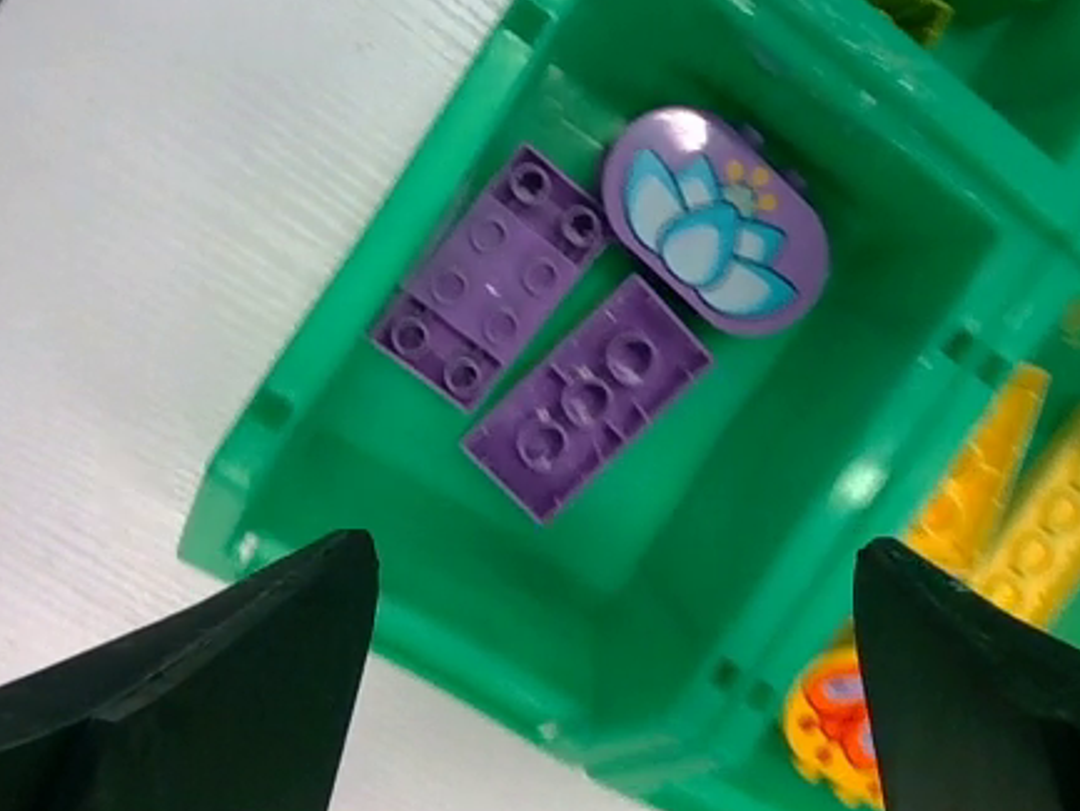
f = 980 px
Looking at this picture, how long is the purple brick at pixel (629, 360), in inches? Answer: 2.5 in
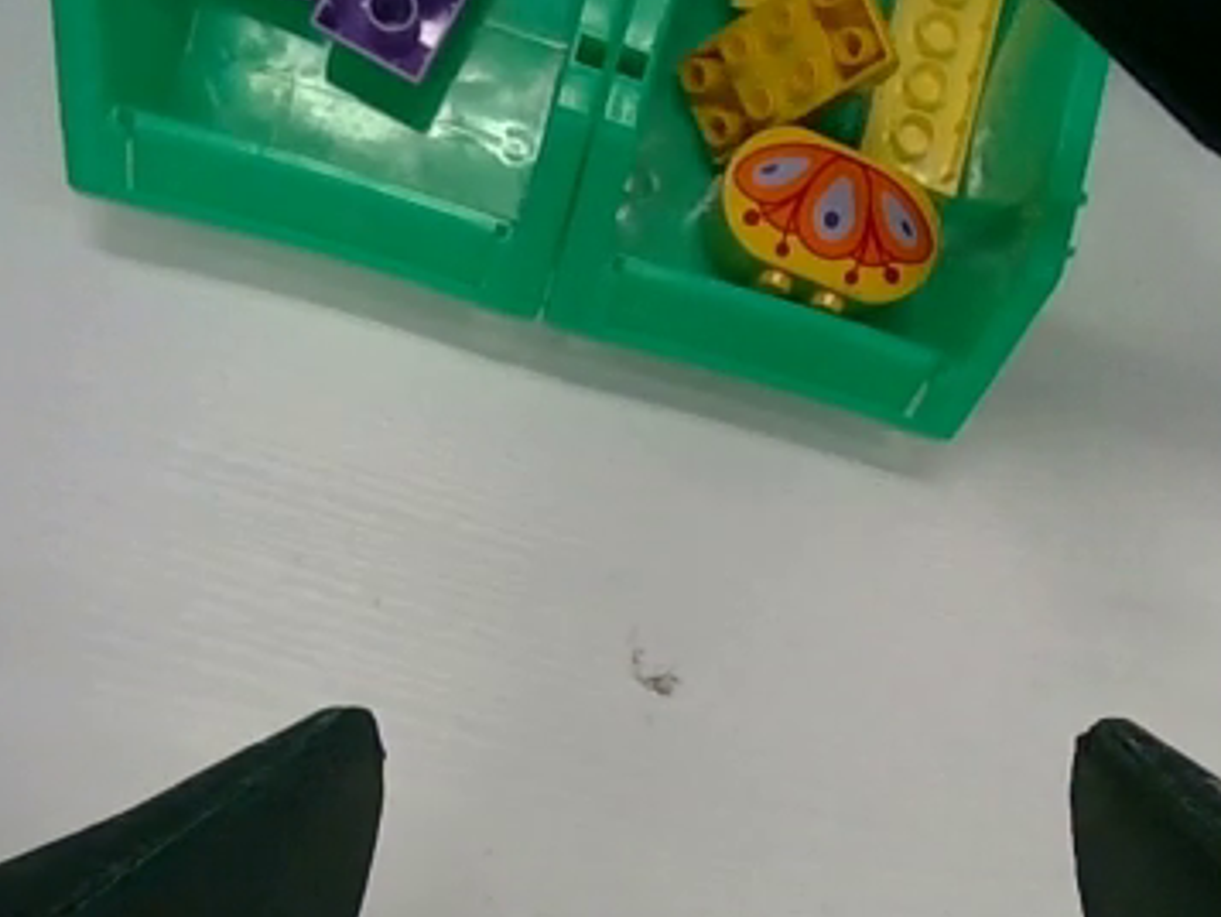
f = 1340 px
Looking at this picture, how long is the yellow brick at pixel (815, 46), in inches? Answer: 2.3 in
